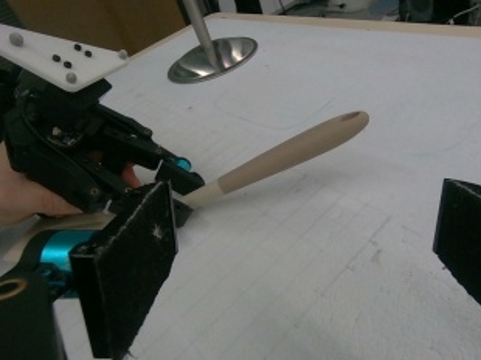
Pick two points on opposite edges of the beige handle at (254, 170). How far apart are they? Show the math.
True size ≈ 15.0 cm
Edge pixels: (187, 205), (366, 115)
Size in the image = sqrt((366 - 187)^2 + (205 - 115)^2) = 200 px
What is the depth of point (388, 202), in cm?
23.4
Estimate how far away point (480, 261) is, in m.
0.080
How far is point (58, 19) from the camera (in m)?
1.680
